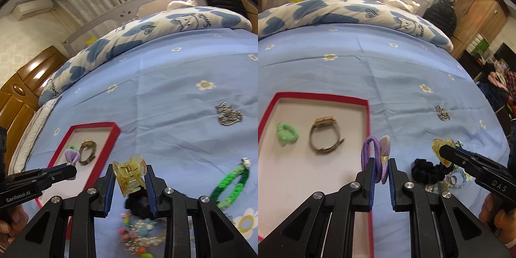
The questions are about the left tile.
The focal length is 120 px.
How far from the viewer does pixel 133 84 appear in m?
0.385

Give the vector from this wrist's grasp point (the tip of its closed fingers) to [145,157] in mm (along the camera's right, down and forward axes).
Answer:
(28, 5, 85)

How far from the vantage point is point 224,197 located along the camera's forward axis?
10.5 cm

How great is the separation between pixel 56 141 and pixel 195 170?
19.30 inches

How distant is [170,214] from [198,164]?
0.128 m

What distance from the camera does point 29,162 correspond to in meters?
0.493

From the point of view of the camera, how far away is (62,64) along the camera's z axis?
1316mm

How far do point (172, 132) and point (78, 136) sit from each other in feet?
0.951

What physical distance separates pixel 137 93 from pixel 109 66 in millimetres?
454

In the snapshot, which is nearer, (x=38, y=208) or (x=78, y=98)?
(x=38, y=208)

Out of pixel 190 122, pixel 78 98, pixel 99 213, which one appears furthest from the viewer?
pixel 78 98

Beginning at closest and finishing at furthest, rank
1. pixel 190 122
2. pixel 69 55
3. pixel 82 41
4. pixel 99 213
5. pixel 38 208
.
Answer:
pixel 99 213 < pixel 190 122 < pixel 38 208 < pixel 82 41 < pixel 69 55

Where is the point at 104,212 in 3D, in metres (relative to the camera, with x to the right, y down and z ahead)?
(-0.015, 0.051, 0.062)

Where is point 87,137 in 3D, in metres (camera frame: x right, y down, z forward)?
(-0.122, 0.024, 0.340)

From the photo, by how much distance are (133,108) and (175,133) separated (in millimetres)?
138

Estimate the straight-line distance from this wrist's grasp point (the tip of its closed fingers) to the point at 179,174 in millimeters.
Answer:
87

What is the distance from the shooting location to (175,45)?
458mm

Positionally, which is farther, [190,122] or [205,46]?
[205,46]

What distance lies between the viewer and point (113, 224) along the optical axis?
15.3 cm

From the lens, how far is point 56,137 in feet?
1.509

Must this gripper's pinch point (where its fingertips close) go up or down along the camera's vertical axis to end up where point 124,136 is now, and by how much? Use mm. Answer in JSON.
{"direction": "up", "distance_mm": 28}

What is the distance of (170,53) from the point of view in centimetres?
42.1

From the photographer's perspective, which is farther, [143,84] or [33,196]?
[143,84]

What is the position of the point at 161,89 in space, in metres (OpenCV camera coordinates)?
(0.086, -0.105, 0.303)

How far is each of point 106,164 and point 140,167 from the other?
14.8 centimetres

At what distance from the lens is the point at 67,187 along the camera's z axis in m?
0.253

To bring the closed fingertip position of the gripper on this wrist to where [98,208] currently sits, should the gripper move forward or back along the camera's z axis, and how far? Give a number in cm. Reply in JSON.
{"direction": "back", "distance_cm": 6.3}
